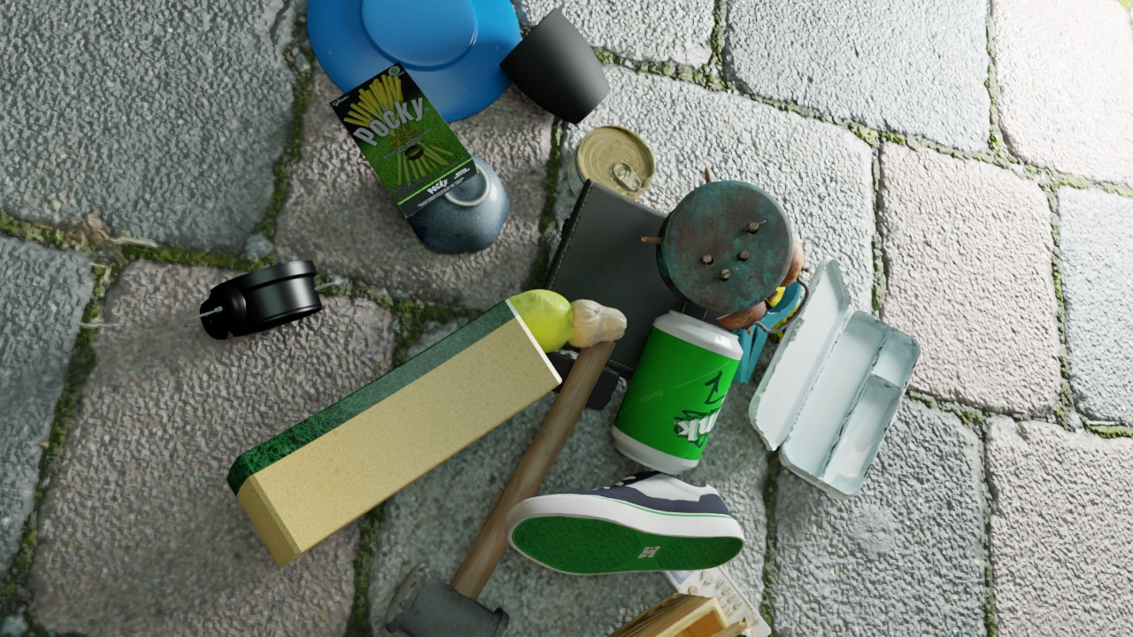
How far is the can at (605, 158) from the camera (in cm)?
85.9
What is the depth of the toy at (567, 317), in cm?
73.0
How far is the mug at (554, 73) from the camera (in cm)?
86.4
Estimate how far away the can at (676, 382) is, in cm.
76.7
